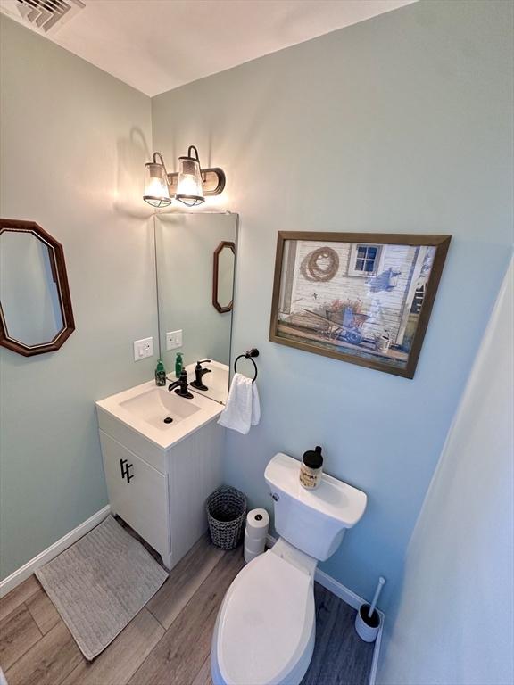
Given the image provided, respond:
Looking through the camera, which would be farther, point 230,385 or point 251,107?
point 230,385

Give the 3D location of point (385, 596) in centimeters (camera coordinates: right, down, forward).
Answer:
(63, 125, 134)

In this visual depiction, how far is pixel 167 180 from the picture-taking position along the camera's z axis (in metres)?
1.45

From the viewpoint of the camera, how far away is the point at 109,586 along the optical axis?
1.47 meters

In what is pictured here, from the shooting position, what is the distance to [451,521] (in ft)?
2.60

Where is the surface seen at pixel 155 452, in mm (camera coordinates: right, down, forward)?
(-494, 538, 1329)

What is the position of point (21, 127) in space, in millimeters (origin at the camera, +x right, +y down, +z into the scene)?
(-924, -843, 1070)

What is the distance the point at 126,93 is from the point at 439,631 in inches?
91.5

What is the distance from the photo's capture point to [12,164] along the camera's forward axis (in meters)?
1.07

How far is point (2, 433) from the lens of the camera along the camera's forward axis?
1244 millimetres

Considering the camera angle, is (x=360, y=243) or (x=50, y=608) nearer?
(x=360, y=243)

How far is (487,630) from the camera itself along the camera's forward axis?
47cm

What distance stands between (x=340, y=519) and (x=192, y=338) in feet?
4.01

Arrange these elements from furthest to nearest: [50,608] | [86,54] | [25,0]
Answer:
[50,608] > [86,54] > [25,0]

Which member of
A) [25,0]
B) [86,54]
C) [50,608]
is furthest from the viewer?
[50,608]

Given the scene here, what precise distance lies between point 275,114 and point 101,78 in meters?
0.85

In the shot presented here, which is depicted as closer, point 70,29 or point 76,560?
point 70,29

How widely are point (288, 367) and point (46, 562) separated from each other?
1765mm

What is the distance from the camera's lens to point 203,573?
5.15 ft

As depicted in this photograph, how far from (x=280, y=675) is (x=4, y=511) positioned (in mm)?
1399

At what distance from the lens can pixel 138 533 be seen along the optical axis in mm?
1676

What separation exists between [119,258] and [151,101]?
854mm

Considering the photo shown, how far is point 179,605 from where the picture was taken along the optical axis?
1417mm
